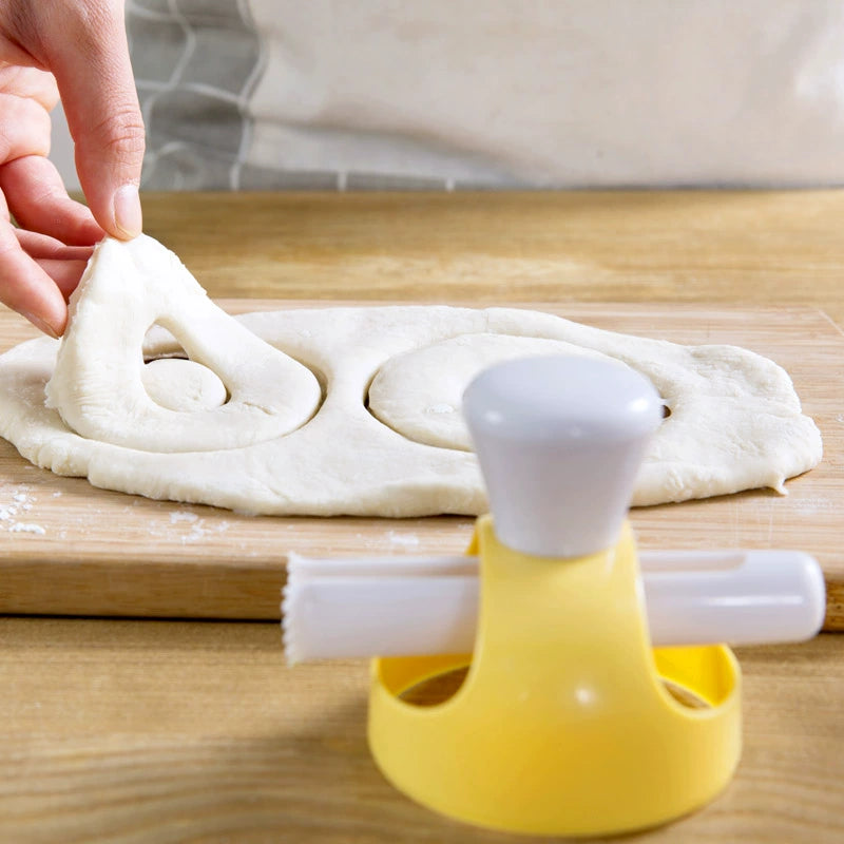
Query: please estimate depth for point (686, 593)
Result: Roughly 12.9 in from the viewpoint.
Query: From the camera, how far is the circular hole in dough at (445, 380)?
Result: Depth: 19.6 in.
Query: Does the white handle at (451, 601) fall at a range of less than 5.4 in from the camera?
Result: No
